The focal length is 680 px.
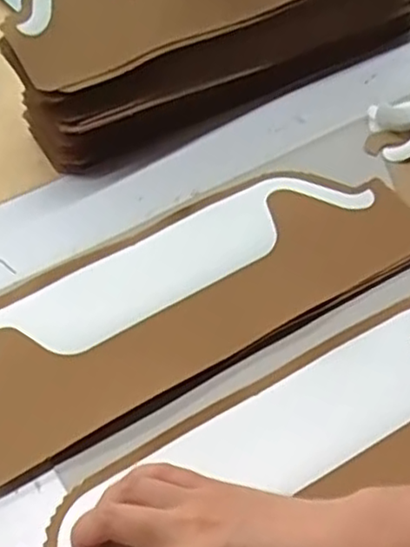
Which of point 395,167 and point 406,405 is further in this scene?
point 395,167

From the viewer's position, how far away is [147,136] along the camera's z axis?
2.060 ft

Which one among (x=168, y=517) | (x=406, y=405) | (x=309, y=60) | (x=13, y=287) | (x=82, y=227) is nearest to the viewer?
(x=168, y=517)

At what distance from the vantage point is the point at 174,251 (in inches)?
20.73

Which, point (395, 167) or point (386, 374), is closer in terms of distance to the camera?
point (386, 374)

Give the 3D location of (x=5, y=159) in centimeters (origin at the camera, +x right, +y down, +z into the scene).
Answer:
(-18.7, -10.6, 63.3)

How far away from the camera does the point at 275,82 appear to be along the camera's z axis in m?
0.67

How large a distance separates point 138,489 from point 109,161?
1.119ft

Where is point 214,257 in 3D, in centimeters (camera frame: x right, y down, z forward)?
(0.7, -1.2, 53.5)

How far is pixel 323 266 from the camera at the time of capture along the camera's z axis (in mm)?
548

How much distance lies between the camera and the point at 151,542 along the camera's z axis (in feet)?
1.12

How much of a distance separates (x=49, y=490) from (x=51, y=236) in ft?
0.74

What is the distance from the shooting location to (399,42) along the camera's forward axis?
73.5 cm

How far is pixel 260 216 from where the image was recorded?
0.56 metres

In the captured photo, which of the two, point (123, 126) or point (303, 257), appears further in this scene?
point (123, 126)

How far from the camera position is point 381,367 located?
457mm

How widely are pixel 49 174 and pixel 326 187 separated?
250 mm

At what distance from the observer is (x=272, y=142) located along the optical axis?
25.43 inches

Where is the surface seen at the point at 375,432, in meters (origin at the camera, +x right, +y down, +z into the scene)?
(0.109, 0.103, 0.434)

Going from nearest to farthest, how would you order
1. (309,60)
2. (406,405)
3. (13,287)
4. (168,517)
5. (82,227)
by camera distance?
(168,517) → (406,405) → (13,287) → (82,227) → (309,60)

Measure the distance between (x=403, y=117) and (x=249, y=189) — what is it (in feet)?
0.58

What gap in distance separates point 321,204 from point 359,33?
0.22 metres

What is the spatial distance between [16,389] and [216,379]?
0.14 m
